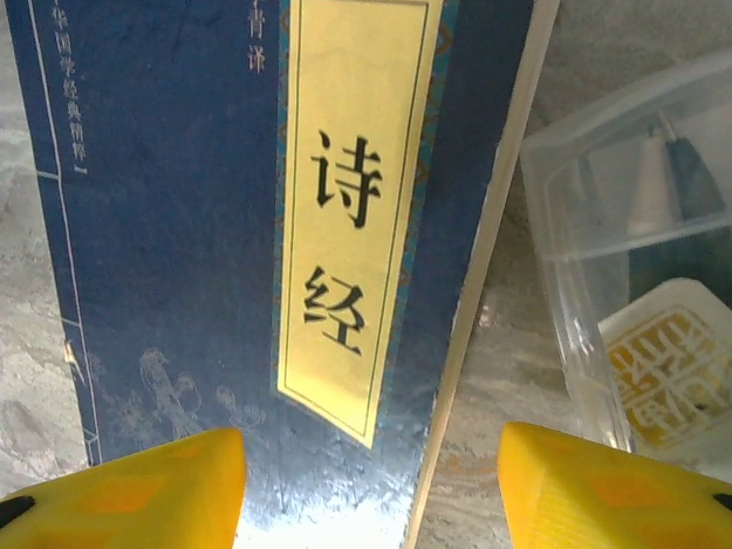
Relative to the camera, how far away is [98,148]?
0.393 ft

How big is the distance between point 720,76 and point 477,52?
4.0 cm

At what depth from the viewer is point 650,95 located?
7.7cm

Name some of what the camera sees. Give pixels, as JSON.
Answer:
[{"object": "clear plastic case", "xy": [647, 263]}]

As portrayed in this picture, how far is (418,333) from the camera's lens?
91mm

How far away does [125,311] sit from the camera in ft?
0.455

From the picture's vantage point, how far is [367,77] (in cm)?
7.8

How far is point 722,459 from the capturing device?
77 millimetres

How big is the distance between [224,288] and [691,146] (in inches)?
4.00

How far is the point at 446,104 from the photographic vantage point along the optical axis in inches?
2.92

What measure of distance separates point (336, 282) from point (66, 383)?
15.2 centimetres

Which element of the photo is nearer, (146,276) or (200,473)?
(200,473)

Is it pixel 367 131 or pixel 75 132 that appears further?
pixel 75 132

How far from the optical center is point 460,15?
0.069 m

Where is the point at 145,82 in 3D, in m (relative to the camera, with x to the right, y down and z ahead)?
(-0.051, -0.044, 0.105)

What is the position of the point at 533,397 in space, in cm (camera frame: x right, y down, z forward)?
(3.9, 2.9, 10.5)

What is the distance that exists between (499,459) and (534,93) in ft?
0.236

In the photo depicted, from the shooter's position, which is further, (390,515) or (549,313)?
(390,515)
